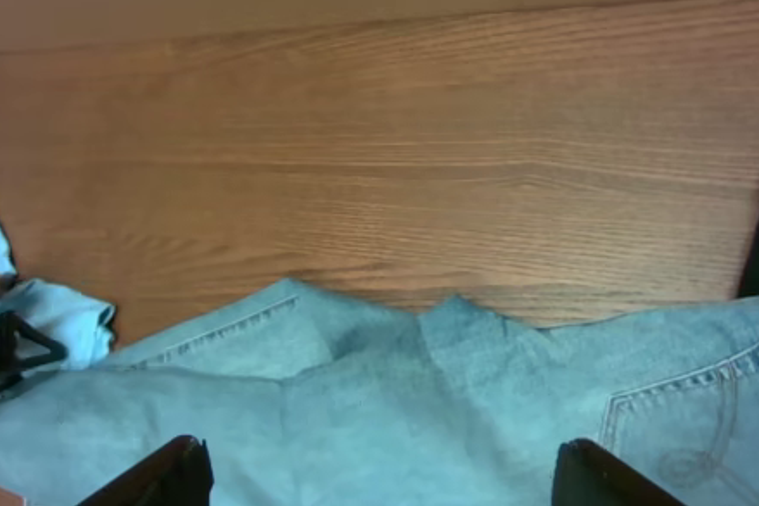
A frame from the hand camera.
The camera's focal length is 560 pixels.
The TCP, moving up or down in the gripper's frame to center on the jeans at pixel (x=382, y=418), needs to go 222 millimeters down.
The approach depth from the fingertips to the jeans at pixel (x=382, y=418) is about 275 millimeters.
